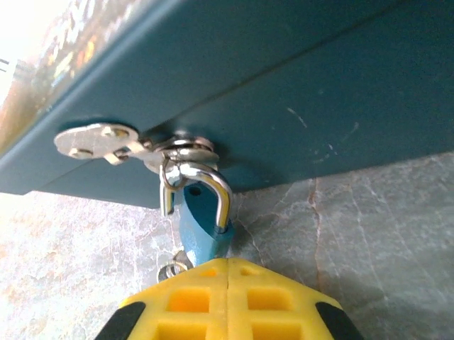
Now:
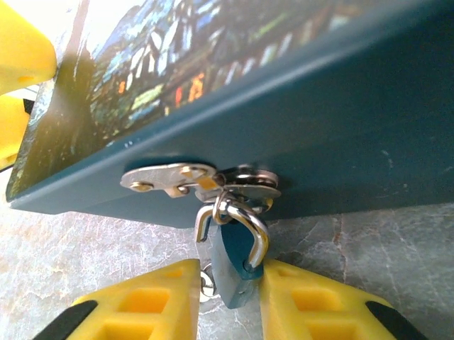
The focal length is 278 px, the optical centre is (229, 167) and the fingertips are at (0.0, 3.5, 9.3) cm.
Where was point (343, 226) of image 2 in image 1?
[318, 185]
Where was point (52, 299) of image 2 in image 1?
[47, 279]
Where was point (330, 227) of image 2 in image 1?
[305, 187]
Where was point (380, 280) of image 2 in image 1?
[351, 234]
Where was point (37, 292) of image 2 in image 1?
[33, 274]
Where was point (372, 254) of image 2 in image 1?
[344, 210]
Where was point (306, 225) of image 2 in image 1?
[283, 187]
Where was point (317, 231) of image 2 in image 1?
[293, 191]
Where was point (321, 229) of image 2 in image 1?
[297, 190]
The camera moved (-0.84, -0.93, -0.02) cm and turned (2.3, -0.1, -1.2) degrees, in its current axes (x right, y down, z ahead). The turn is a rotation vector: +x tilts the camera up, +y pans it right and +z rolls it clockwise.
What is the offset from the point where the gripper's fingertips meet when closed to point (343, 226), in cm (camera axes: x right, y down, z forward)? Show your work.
In image 1: (318, 185)
Lens distortion: small
Corrected for the turn = (318, 185) rotated by (-2.3, 0.1, 1.2) degrees = (318, 198)
Parallax in y = 198 - 226 = -28 px
Pixels from centre = 198 - 167 = 31 px
Depth = (focal length * move down - pixels from centre * move ahead) / parallax = (278 * (-0.93) - 31 * (-0.02)) / (-28) = (-258.54 - (-0.62)) / (-28) = -257.92 / (-28) = 9.2 cm
Right of the camera = (x - centre x) * depth / focal length = (343 - 229) * 9.2 / 278 = 3.8 cm
Down from the camera = (y - centre y) * depth / focal length = (226 - 167) * 9.2 / 278 = 2.0 cm
From the fingertips = (right, down, depth) - fingertips = (3.8, 2.0, 9.2) - (0.0, 3.5, 9.3) = (3.8, -1.5, -0.1) cm
If I closed now, would that point be between the fingertips? maybe
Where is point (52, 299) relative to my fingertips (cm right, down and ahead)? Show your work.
In image 1: (47, 279)
Lens distortion: small
Corrected for the turn = (47, 279) rotated by (-2.3, 0.1, 1.2) degrees = (42, 288)
Parallax in y = 288 - 299 = -11 px
Pixels from centre = 288 - 167 = 121 px
Depth = (focal length * move down - pixels from centre * move ahead) / parallax = (278 * (-0.93) - 121 * (-0.02)) / (-11) = (-258.54 - (-2.42)) / (-11) = -256.12 / (-11) = 23.3 cm
Right of the camera ~ -15.0 cm
Down from the camera ~ 11.3 cm
From the fingertips = (right, down, depth) - fingertips = (-15.0, 11.3, 23.3) - (0.0, 3.5, 9.3) = (-15.0, 7.8, 14.0) cm
If I closed now, would that point be between the fingertips? no
